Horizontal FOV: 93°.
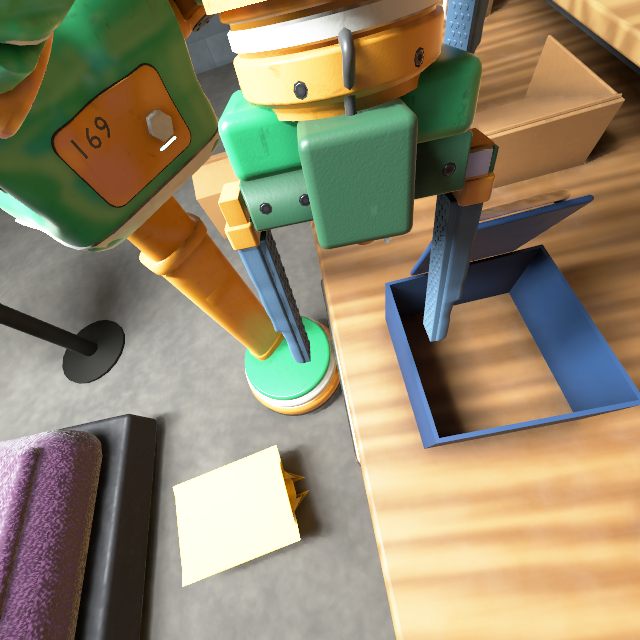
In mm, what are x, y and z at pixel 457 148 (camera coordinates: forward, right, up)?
(102, 46, 58)

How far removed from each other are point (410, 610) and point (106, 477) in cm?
120.6

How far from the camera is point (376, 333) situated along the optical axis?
1.448 feet

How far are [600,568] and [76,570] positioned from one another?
51.06 inches

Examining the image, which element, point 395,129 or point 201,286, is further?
point 201,286

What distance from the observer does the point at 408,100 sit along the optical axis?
0.090m

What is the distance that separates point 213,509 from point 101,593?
394 millimetres

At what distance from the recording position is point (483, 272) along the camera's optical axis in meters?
0.368

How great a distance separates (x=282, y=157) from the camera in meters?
0.100

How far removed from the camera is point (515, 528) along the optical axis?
0.318m

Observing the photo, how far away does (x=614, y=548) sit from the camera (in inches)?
11.71

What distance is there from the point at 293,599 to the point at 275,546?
255 millimetres

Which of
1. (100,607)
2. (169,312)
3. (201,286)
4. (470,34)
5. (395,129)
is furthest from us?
(169,312)

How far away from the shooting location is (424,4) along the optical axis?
0.241 feet

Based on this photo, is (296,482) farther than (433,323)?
Yes

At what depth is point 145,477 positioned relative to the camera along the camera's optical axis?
1.195 m

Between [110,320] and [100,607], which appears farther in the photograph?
[110,320]

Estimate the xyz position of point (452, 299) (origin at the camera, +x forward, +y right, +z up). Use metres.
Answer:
(0.171, 0.075, 0.012)

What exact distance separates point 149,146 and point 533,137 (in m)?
0.517

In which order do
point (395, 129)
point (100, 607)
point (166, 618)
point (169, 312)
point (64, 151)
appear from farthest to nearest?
point (169, 312)
point (166, 618)
point (100, 607)
point (64, 151)
point (395, 129)

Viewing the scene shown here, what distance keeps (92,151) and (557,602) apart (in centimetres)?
63.6

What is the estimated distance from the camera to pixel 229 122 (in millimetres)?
92

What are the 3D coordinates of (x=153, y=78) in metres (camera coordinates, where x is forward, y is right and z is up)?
(0.318, -0.175, 0.254)
